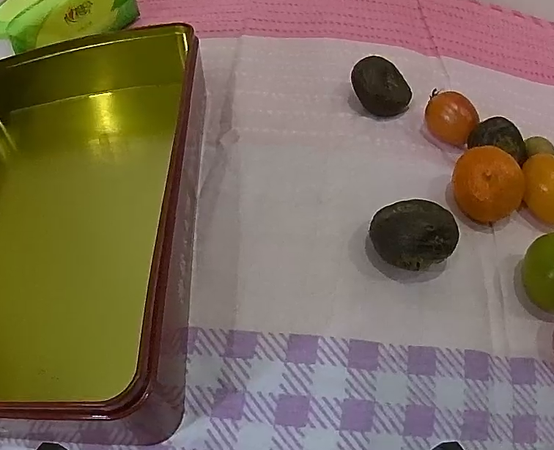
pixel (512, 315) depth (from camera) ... 7.5 in
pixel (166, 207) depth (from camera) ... 6.5 in
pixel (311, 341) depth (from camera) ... 7.2 in
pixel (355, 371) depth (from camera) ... 6.9 in
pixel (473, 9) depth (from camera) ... 15.6 in
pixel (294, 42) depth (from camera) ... 13.2 in
